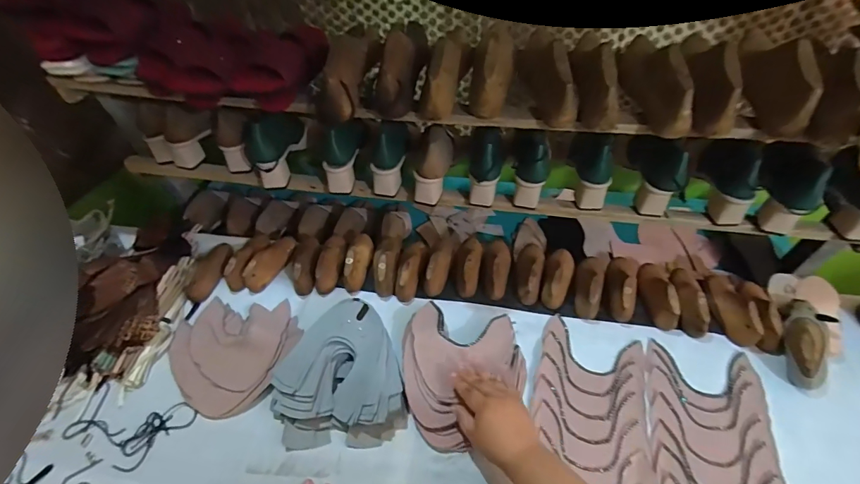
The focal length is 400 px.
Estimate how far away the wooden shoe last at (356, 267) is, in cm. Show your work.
Opposite edges: (366, 234), (347, 291)
True size ≈ 12.1 cm
Size in the image = √((366 − 347)² + (291 − 234)²) = 60 px
Depth = focal length × true size / size in the image = 400 × 12.1 / 60 = 80.7 cm
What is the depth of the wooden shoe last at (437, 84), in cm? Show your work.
Opposite edges: (449, 36), (429, 120)
True size ≈ 13.4 cm
Size in the image = √((449 − 429)² + (120 − 36)²) = 86 px
Depth = focal length × true size / size in the image = 400 × 13.4 / 86 = 62.3 cm
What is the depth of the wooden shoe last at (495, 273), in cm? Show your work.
Opposite edges: (499, 238), (493, 300)
True size ≈ 12.0 cm
Size in the image = √((499 − 493)² + (300 − 238)²) = 62 px
Depth = focal length × true size / size in the image = 400 × 12.0 / 62 = 77.4 cm
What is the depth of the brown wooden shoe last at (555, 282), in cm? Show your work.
Opposite edges: (564, 248), (551, 310)
True size ≈ 11.8 cm
Size in the image = √((564 − 551)² + (310 − 248)²) = 63 px
Depth = focal length × true size / size in the image = 400 × 11.8 / 63 = 74.9 cm
